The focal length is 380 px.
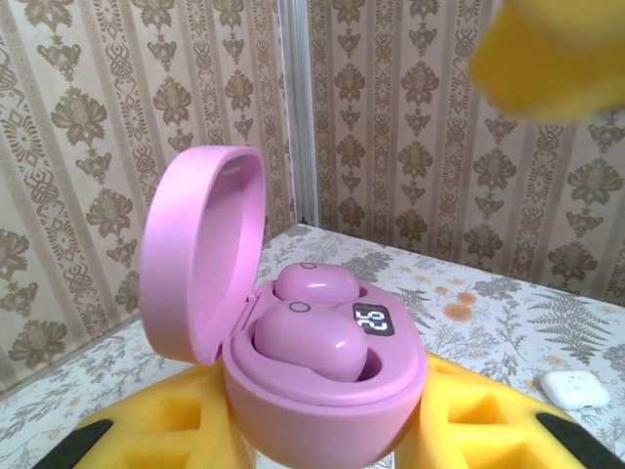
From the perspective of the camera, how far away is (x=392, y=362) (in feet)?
0.221

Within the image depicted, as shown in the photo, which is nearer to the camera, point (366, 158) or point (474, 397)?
point (474, 397)

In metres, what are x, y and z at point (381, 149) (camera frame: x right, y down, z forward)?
(0.129, -0.168, 0.749)

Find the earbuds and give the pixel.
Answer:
(312, 339)

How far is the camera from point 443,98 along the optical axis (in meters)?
0.642

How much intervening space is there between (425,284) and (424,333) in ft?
0.395

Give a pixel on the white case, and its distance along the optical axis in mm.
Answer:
(576,389), 399 mm

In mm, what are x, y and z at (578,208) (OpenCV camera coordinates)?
(407, -41, 583)

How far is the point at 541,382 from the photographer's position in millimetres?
421

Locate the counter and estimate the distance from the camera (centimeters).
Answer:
[509, 322], 52.7 centimeters

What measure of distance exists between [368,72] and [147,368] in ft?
1.992

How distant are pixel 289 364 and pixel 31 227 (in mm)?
541

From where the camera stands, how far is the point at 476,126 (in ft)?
2.060

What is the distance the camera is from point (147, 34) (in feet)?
1.763

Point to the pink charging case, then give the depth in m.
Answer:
(293,401), 0.058 m

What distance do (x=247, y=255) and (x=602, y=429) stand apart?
1.483 feet

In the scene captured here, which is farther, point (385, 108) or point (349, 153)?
point (349, 153)

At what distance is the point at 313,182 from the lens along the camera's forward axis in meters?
0.875

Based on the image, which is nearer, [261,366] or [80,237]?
[261,366]

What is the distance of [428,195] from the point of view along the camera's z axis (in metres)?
0.728

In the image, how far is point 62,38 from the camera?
0.456 m
